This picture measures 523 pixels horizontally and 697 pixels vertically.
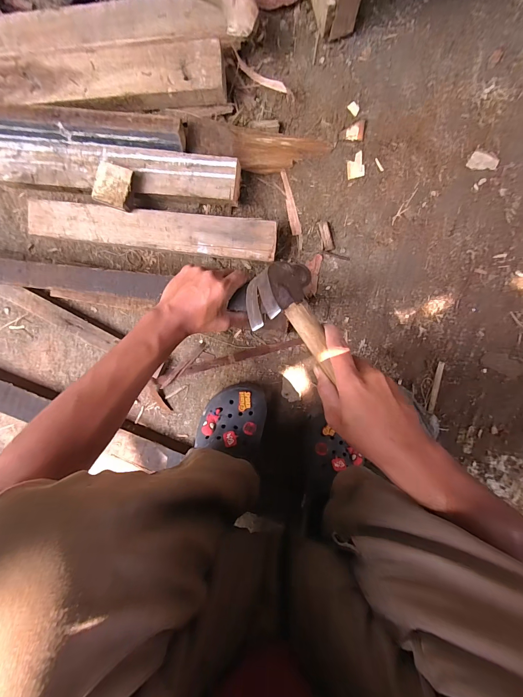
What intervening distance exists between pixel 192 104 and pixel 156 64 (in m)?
0.07

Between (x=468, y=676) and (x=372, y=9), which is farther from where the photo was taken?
(x=372, y=9)

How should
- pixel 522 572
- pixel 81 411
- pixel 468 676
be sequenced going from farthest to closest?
pixel 81 411
pixel 522 572
pixel 468 676

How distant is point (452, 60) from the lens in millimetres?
463

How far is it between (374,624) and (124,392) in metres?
0.31

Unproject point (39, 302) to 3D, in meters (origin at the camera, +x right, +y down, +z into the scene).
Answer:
(-0.376, -0.078, 0.526)

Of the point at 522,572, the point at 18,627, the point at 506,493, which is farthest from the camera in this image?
the point at 506,493

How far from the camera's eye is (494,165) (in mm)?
477

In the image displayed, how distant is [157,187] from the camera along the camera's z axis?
1.548 feet

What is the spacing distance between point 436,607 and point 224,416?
35.4cm

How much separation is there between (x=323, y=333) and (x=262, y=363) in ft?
0.74

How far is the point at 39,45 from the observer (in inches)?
18.00

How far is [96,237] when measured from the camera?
0.49m

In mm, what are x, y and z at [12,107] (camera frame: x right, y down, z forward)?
(-369, -358, 459)

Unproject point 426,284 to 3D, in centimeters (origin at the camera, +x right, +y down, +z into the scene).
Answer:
(27.8, -10.8, 52.1)

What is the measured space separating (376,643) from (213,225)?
0.50m

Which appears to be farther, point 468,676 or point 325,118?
point 325,118

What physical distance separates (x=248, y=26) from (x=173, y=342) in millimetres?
432

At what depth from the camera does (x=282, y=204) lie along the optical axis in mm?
526

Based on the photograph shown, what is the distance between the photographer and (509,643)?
0.16m

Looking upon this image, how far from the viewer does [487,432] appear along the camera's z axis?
21.43 inches

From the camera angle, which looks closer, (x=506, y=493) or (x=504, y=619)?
(x=504, y=619)

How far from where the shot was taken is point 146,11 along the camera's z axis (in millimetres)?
440
